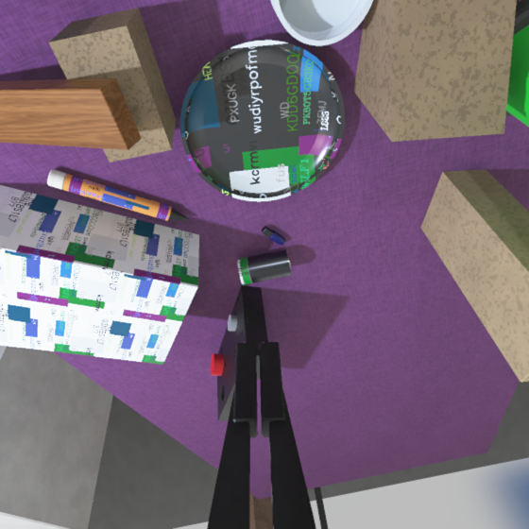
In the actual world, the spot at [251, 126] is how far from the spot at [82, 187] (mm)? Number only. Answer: 171
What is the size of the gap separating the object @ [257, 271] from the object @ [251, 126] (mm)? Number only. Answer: 78
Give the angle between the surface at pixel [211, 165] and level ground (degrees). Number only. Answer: 30
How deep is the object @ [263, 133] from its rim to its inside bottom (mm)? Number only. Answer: 13
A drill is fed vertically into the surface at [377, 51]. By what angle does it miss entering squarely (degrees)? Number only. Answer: 90
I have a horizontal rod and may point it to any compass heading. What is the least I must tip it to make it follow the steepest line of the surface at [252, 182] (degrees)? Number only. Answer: 25
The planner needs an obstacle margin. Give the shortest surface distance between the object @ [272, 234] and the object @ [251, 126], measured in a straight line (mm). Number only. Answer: 44
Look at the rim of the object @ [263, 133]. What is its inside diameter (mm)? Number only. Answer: 140
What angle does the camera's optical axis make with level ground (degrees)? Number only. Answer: 45
